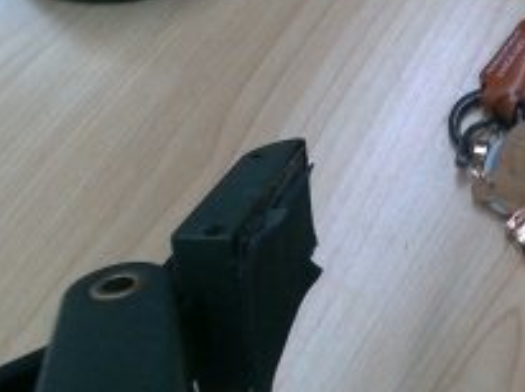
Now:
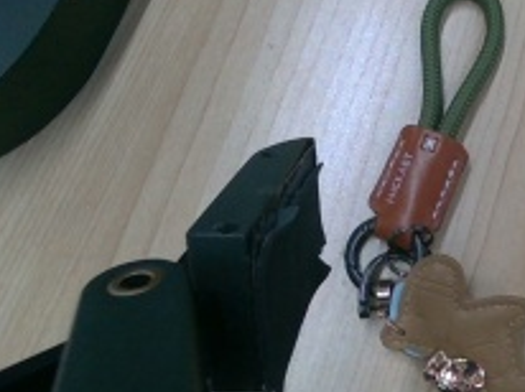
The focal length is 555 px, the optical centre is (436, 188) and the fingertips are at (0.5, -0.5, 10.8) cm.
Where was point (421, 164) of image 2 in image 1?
out of view
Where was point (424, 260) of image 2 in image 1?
out of view
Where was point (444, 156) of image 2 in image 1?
out of view
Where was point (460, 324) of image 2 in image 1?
out of view
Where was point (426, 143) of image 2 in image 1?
out of view
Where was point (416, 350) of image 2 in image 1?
[502, 204]
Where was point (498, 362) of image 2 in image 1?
out of view
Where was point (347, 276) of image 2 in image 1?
[448, 135]
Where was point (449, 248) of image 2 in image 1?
out of view
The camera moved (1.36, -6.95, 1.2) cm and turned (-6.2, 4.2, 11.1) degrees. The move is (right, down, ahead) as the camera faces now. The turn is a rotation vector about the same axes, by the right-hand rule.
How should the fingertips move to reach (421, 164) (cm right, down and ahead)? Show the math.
In image 1: out of view, so can't triangulate
Estimated depth ≈ 18.6 cm
Right of the camera = (x - centre x) · depth / focal length = (421 - 436) · 18.6 / 555 = -0.5 cm
Down from the camera = (y - centre y) · depth / focal length = (164 - 188) · 18.6 / 555 = -0.8 cm
Offset = (right, down, depth) - fingertips = (-0.5, -0.8, 18.6) - (0.5, -0.5, 10.8) = (-1.0, -0.3, 7.8) cm
Between the fingers? no
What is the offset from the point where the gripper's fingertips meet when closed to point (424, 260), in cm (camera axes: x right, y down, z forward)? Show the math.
In image 1: out of view, so can't triangulate
Estimated depth ≈ 17.5 cm
Right of the camera = (x - centre x) · depth / focal length = (424 - 436) · 17.5 / 555 = -0.4 cm
Down from the camera = (y - centre y) · depth / focal length = (260 - 188) · 17.5 / 555 = 2.3 cm
Offset = (right, down, depth) - fingertips = (-0.4, 2.3, 17.5) - (0.5, -0.5, 10.8) = (-0.9, 2.8, 6.7) cm
Between the fingers? no
